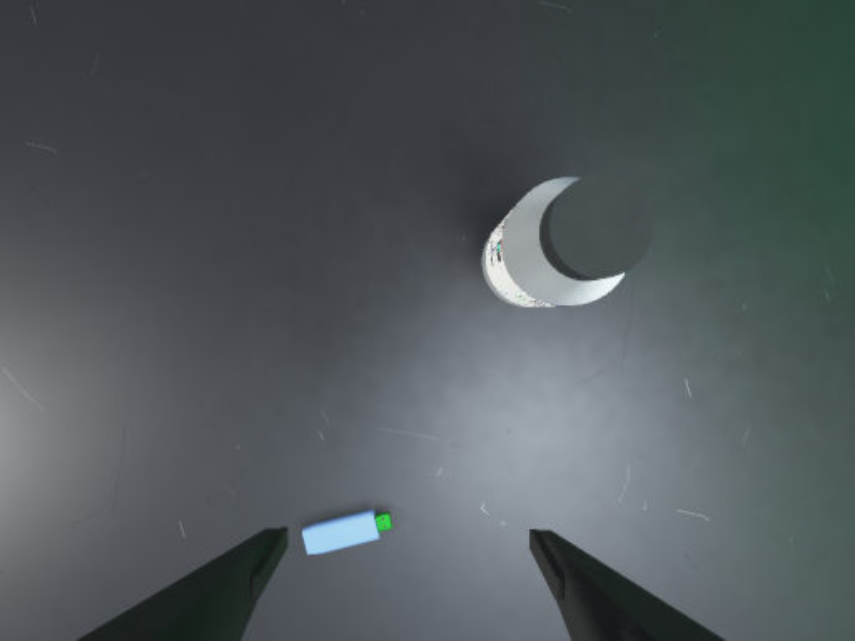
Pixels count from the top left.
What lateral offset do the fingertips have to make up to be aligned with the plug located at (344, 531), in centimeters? left 3.2
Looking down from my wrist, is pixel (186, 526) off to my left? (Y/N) Y
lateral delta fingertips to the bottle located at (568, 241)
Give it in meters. right 0.045
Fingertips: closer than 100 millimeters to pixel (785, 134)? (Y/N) N
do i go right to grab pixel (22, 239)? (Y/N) N
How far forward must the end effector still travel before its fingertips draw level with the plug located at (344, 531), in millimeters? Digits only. 107
